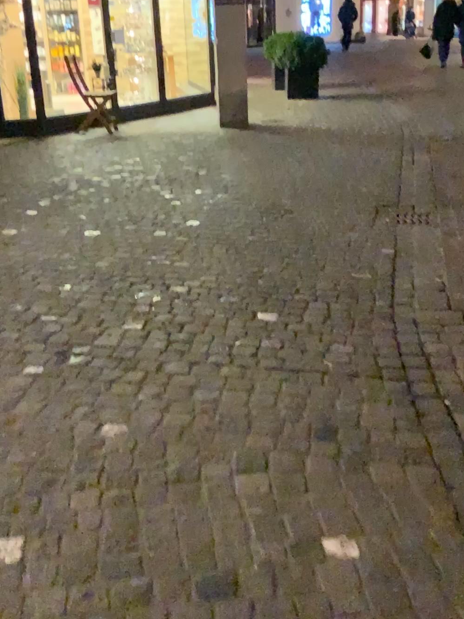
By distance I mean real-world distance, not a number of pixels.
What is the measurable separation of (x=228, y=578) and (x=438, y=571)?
523 mm

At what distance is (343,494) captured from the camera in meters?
2.17

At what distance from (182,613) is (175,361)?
53.1 inches

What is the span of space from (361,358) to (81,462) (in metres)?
1.25

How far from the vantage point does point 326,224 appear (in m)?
4.83

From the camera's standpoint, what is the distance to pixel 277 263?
4134 mm

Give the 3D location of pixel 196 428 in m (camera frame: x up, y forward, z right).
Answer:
(-0.40, 2.51, -0.12)

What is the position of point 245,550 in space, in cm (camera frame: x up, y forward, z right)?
(-62, 195, 4)

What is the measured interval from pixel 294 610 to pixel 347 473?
1.92 ft

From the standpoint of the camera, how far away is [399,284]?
12.4ft

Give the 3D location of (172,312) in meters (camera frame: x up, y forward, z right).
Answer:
(-0.01, 3.48, -0.28)

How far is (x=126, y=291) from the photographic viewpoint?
148 inches

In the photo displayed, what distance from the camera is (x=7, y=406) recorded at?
265 centimetres

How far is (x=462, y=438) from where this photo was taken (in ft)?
8.01

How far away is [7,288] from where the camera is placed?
3.80 m

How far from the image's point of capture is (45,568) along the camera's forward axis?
1885 millimetres

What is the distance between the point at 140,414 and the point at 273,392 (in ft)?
1.63

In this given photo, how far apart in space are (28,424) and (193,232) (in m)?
2.41
